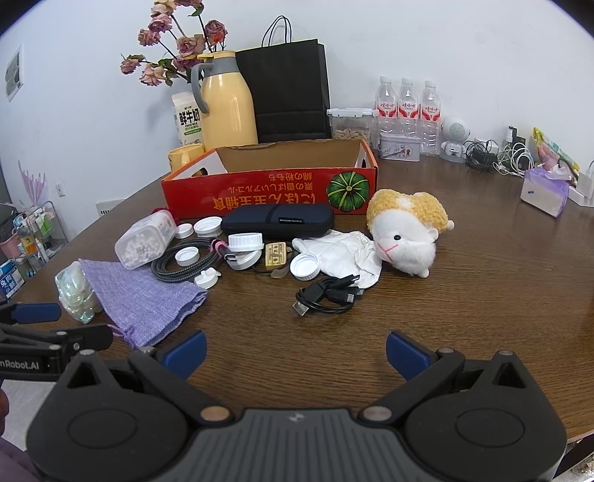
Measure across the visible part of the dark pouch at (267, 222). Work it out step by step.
Physical span ≈ 14.0 cm
Endpoints: (222, 222), (333, 222)
Span in pixels = 333 - 222 = 111 px
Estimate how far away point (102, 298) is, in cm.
21.7
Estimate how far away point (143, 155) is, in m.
0.947
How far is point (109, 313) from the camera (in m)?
0.209
